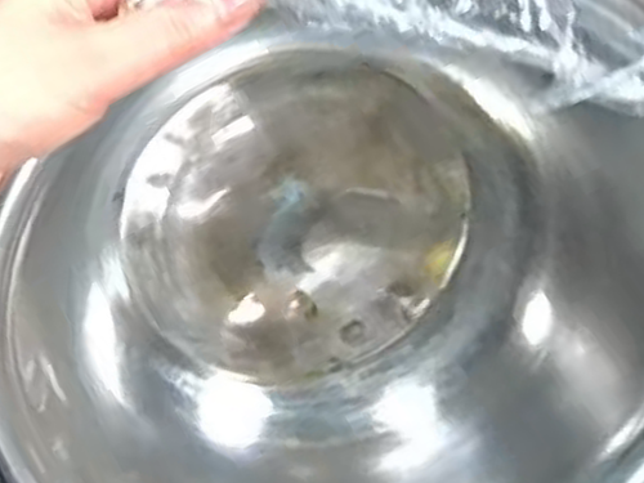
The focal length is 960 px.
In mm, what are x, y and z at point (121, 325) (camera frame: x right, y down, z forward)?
(-94, 40, 443)

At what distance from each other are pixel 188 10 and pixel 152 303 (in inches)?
7.67

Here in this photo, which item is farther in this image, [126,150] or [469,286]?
[469,286]

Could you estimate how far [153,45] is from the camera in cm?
28.3

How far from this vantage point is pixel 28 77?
27.4 centimetres

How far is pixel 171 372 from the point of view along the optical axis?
45.6cm

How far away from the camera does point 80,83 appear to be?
0.910 feet

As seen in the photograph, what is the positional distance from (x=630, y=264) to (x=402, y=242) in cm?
9.2

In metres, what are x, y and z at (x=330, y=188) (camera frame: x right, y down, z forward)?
(0.002, -0.024, 0.449)

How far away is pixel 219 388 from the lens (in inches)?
18.41

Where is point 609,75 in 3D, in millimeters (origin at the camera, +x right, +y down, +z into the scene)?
(88, -54, 336)

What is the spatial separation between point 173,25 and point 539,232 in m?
0.24

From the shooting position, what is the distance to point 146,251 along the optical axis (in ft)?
1.45

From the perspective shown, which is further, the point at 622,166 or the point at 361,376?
the point at 361,376

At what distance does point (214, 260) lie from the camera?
0.45 metres

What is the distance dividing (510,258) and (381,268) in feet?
0.19

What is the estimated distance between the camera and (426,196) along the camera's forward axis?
1.518 feet

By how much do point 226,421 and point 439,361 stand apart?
10.7cm

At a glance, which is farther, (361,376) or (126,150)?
(361,376)

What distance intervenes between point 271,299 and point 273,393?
51 mm

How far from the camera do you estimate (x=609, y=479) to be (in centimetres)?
43.4
